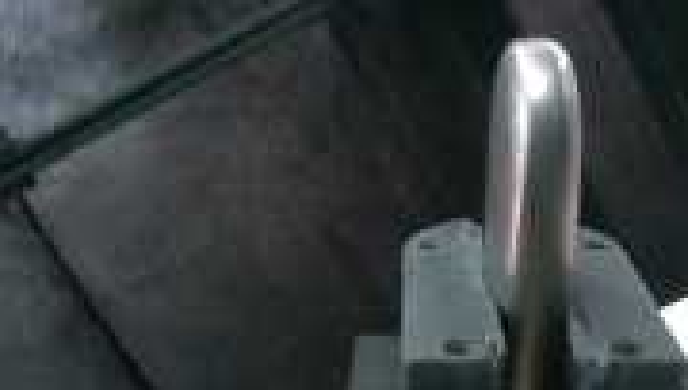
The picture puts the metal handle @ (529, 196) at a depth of 0.08 meters.
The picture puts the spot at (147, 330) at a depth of 1.24 meters.
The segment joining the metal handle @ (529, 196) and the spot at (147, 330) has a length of 1.22 meters.
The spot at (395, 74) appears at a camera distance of 1.39 meters.
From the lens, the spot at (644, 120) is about 1.55 meters away.
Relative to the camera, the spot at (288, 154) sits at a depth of 1.32 meters.
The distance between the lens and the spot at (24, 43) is 1.24 meters.
